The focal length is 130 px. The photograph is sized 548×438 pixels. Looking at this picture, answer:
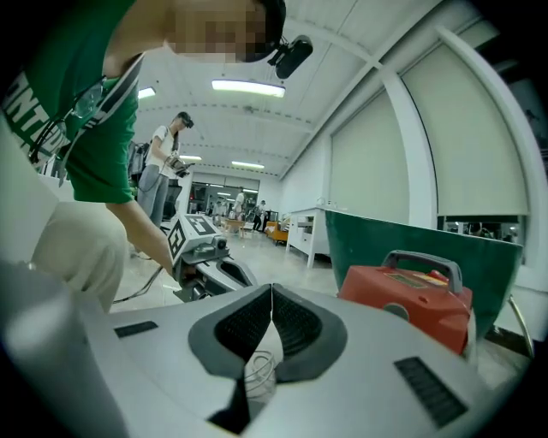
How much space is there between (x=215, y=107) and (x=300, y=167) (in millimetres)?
2707

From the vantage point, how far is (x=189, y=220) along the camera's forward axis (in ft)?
0.712

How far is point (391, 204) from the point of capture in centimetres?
107.0

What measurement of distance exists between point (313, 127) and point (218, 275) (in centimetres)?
325.0

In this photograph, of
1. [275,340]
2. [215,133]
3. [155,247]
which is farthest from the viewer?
[215,133]

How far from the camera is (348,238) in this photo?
0.627 meters

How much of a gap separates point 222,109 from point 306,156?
234.4cm

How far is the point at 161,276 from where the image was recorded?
0.677 m

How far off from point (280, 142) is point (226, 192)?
277.2cm

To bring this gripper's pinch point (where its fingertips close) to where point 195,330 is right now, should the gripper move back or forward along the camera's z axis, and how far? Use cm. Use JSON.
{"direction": "back", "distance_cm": 6.1}

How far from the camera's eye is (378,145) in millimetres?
1217

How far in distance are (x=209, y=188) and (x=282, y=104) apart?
395.5 centimetres

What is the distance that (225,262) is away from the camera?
8.83 inches

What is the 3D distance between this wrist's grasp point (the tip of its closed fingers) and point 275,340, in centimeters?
53.2

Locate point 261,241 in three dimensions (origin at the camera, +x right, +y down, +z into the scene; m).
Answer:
(-0.301, 0.499, 3.004)

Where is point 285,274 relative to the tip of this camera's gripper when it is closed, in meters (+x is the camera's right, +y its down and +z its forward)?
(0.118, 0.475, 1.102)

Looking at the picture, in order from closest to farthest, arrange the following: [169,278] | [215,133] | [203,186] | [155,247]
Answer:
[155,247] → [169,278] → [215,133] → [203,186]

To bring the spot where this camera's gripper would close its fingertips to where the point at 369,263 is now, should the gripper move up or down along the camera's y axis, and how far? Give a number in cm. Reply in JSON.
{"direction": "down", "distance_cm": 14.3}

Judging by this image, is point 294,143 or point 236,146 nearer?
point 294,143

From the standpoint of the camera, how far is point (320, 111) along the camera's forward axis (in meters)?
2.039

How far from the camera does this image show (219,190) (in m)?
4.770

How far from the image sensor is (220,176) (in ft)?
15.738

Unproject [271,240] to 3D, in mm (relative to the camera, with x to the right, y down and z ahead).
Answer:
(-87, 532, 3343)

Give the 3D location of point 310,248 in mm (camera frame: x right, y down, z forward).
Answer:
(442, 343, 1525)

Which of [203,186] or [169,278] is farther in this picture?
[203,186]

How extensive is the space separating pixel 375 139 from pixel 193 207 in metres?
5.601

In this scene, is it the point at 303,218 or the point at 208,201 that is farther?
the point at 208,201
